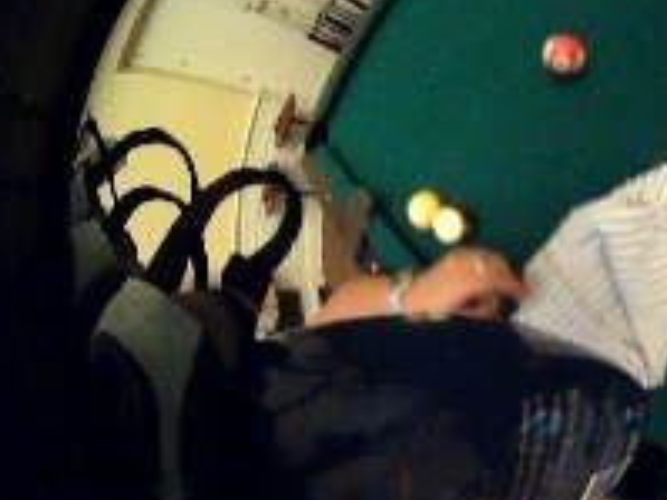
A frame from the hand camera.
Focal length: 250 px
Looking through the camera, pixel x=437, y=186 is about 0.41 m away.
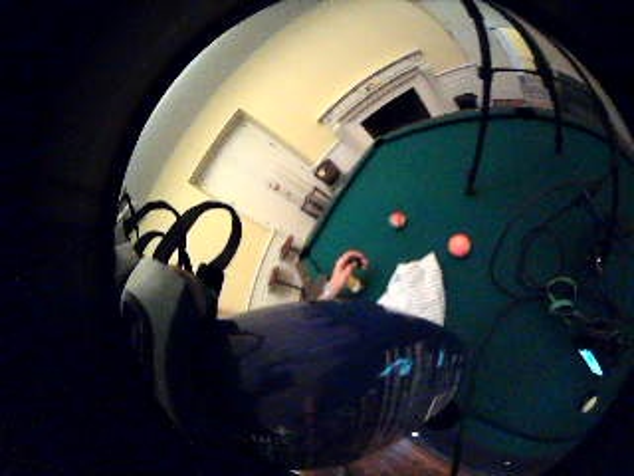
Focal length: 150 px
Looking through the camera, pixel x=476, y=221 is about 0.35 m away.
